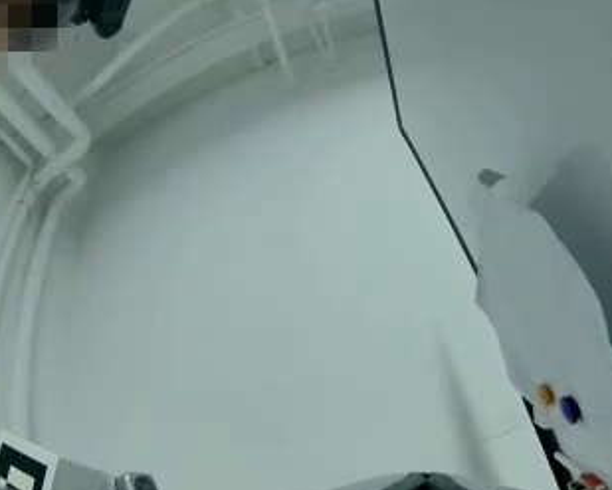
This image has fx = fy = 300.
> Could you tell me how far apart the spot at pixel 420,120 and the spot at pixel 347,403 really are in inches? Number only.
27.4
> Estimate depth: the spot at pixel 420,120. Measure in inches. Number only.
17.3
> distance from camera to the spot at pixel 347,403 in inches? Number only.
29.3
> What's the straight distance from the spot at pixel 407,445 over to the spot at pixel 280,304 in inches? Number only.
23.3
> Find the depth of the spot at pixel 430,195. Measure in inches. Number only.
40.9
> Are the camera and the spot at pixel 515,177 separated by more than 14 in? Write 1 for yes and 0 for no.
0
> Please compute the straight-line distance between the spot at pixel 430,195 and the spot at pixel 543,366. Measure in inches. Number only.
35.3
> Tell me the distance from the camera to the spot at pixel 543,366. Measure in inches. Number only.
8.7
